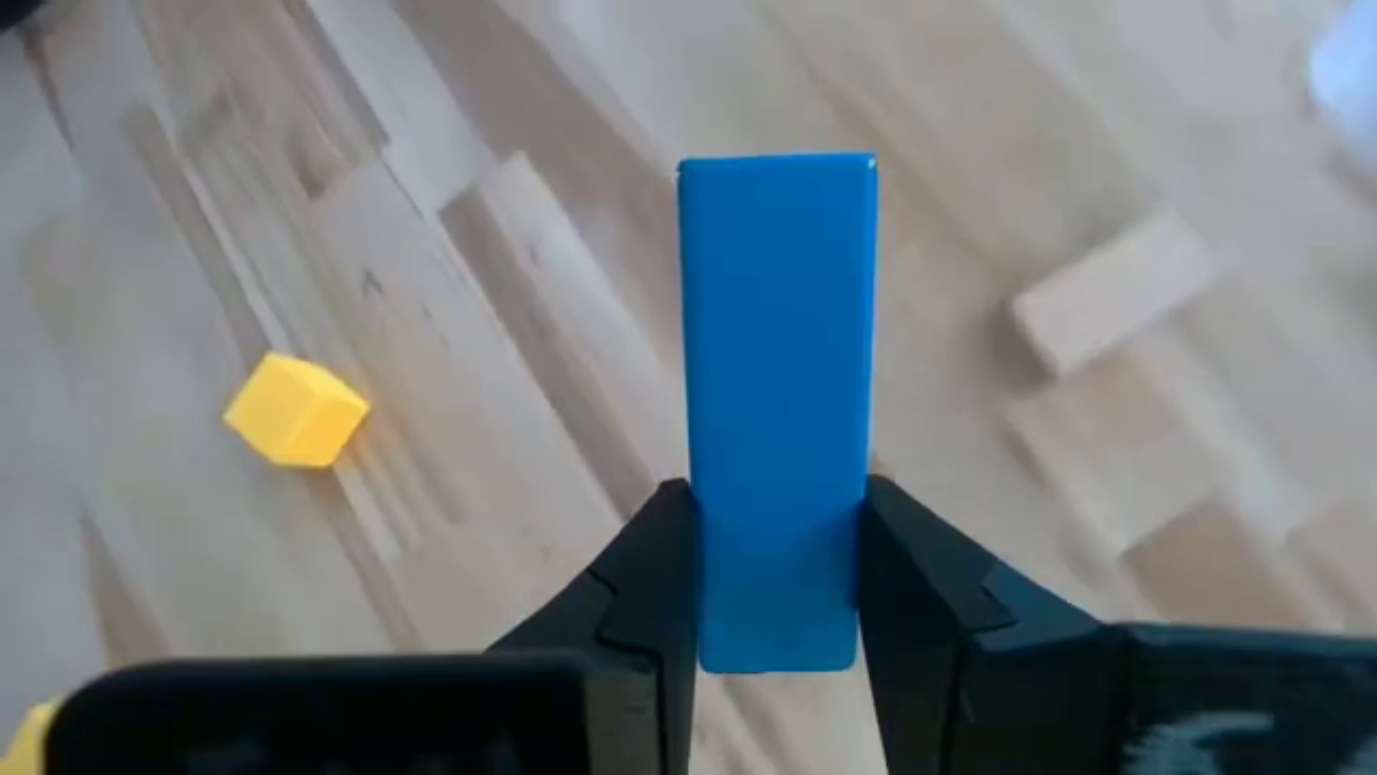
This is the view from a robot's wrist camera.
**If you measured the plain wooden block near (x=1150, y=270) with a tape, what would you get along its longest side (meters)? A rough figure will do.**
0.06 meters

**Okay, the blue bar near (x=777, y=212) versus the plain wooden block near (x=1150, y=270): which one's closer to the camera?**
the blue bar

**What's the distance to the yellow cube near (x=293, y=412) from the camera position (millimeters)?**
250 millimeters

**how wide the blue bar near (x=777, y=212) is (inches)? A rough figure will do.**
1 inch

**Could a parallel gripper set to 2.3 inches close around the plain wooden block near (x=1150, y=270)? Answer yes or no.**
yes

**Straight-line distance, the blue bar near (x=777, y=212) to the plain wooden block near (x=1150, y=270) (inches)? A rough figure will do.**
8 inches

